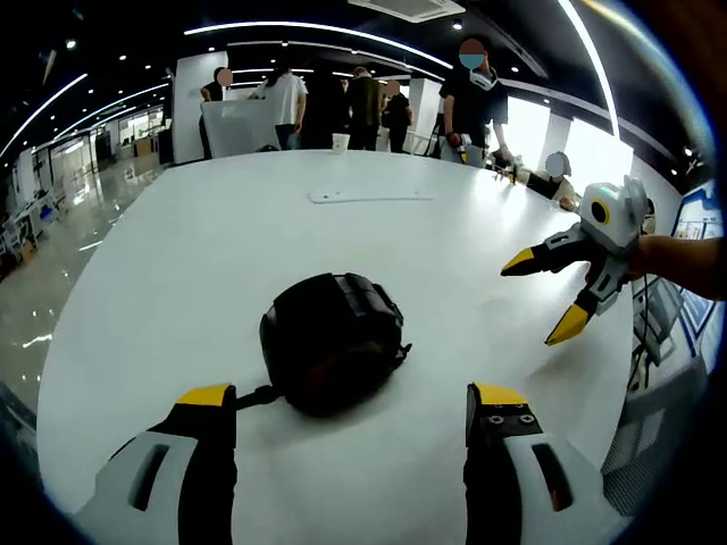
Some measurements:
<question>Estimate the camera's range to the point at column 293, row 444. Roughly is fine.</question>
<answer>13 cm</answer>
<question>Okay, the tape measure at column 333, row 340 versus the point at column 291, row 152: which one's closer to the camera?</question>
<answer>the tape measure at column 333, row 340</answer>
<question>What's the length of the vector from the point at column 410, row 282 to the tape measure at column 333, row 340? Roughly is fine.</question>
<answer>19 cm</answer>
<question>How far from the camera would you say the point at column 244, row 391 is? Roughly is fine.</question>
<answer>15 cm</answer>
